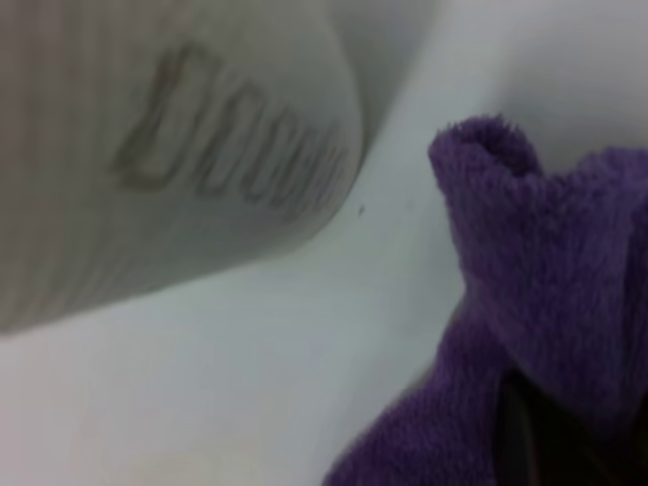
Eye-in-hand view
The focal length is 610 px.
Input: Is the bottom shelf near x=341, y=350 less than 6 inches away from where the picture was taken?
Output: no bottom shelf visible
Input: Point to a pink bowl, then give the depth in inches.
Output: not found
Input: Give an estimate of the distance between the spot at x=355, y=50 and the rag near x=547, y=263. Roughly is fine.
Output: roughly 3 inches
